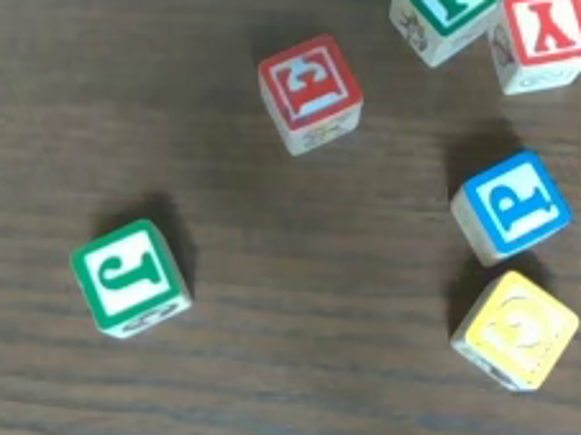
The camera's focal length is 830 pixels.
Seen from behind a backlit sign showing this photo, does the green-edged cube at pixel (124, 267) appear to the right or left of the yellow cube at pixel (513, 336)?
right

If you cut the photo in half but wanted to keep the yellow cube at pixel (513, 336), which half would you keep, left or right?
right

